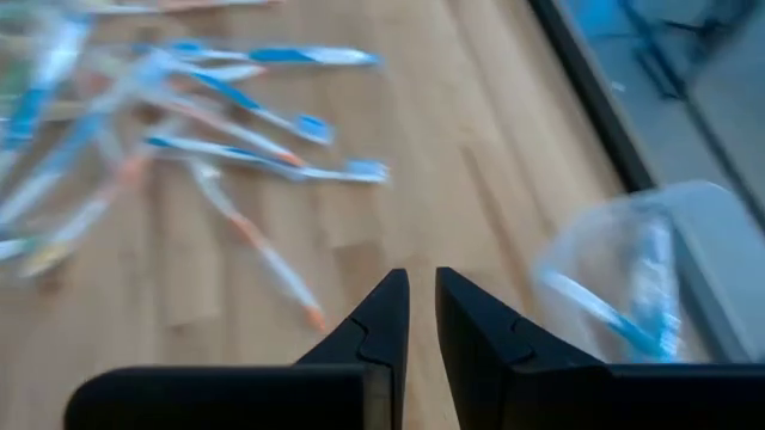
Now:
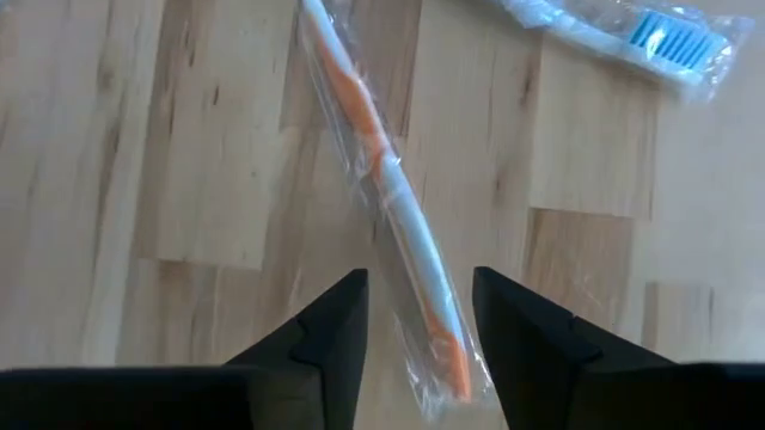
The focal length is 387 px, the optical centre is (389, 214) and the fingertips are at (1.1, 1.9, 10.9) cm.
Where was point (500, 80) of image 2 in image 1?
[302, 203]
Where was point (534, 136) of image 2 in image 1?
[325, 220]
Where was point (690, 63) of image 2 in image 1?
[374, 175]
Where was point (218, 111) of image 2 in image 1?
[183, 253]
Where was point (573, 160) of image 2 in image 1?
[345, 224]
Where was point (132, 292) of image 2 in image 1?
[162, 346]
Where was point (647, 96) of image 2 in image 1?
[367, 189]
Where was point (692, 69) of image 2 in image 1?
[376, 177]
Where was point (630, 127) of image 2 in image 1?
[364, 203]
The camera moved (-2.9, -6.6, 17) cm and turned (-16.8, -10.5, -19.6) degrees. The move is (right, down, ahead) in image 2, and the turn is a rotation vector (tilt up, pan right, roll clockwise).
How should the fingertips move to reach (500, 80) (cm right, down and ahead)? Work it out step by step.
In image 1: (302, 203)
Lens distortion: small
Without the rotation = (302, 203) rotated by (16.8, 10.5, 19.6) degrees = (399, 70)
Disparity in x = 399 − 500 = -101 px
Pixels from centre = 399 − 389 = 10 px
Depth = (focal length × move right − pixels from centre × move ahead) / disparity = (387 × (-2.9) − 10 × 17) / (-101) = (-1122.3 − 170) / (-101) = -1292.3 / (-101) = 12.8 cm
Right of the camera = (x − centre x) × depth / focal length = (500 − 389) × 12.8 / 387 = 3.7 cm
Down from the camera = (y − centre y) × depth / focal length = (80 − 214) × 12.8 / 387 = -4.4 cm
From the fingertips = (right, down, depth) − fingertips = (3.7, -4.4, 12.8) − (1.1, 1.9, 10.9) = (2.6, -6.3, 1.9) cm
Between the fingers? no
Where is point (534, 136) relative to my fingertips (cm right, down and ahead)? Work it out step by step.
In image 1: (325, 220)
Lens distortion: small
Without the rotation = (325, 220) rotated by (16.8, 10.5, 19.6) degrees = (416, 96)
Disparity in x = 416 − 534 = -118 px
Pixels from centre = 416 − 389 = 27 px
Depth = (focal length × move right − pixels from centre × move ahead) / disparity = (387 × (-2.9) − 27 × 17) / (-118) = (-1122.3 − 459) / (-118) = -1581.3 / (-118) = 13.4 cm
Right of the camera = (x − centre x) × depth / focal length = (534 − 389) × 13.4 / 387 = 5.0 cm
Down from the camera = (y − centre y) × depth / focal length = (136 − 214) × 13.4 / 387 = -2.7 cm
From the fingertips = (right, down, depth) − fingertips = (5.0, -2.7, 13.4) − (1.1, 1.9, 10.9) = (3.9, -4.6, 2.5) cm
Between the fingers? no
